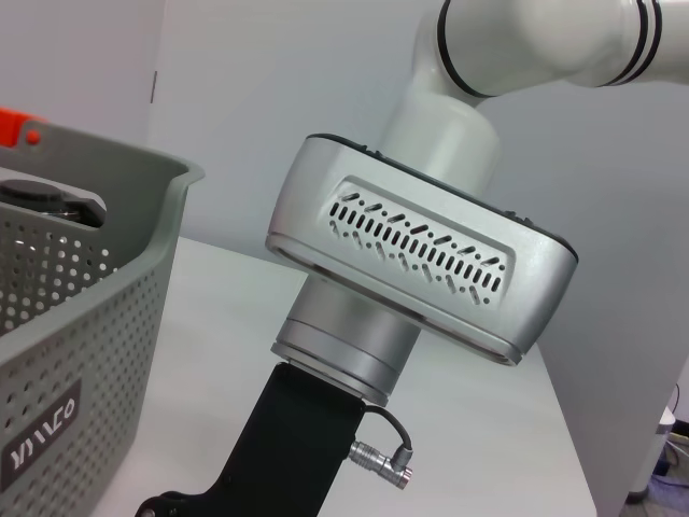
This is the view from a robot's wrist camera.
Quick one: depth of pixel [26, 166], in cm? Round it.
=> 44 centimeters or so.
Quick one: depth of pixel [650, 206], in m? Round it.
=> The depth is 0.85 meters.
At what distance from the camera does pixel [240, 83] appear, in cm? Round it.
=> Depth: 89 centimeters.
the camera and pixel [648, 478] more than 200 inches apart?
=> No
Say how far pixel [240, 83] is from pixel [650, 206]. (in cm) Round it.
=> They're about 56 centimeters apart.
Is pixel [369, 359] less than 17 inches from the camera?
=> Yes
